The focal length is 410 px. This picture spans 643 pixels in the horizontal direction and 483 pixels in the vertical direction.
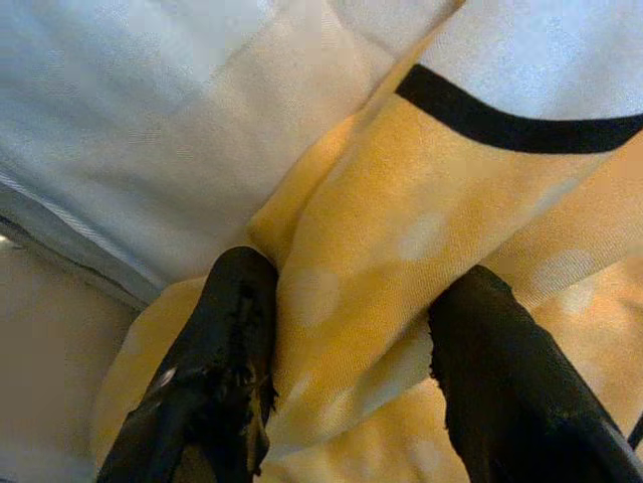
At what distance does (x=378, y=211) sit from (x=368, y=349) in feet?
0.095

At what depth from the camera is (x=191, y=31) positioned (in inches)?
3.15

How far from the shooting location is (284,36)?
82mm

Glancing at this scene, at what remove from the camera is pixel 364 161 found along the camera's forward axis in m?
0.074

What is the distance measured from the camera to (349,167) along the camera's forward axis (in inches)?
3.03

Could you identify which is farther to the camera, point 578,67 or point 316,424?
point 316,424

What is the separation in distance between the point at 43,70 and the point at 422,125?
0.252 feet

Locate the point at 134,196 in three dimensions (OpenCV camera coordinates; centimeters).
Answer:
(-4.8, -1.1, 10.4)

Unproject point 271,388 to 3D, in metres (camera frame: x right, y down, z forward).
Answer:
(-0.010, 0.029, 0.080)

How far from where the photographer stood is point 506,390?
63 millimetres

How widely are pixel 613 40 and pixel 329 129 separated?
0.052 m

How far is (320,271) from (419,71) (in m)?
0.040

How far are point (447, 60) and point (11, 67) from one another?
0.280 feet

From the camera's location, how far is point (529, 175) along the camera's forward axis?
69mm

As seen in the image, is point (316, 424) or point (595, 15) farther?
point (316, 424)

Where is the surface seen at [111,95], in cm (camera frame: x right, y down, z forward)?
(-4.5, -3.1, 8.6)

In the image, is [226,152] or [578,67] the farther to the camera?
[226,152]

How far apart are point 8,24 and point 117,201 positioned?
4.3 centimetres

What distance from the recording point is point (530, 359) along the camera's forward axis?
6.3cm

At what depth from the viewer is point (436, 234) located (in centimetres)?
7.3

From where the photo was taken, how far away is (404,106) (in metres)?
0.072
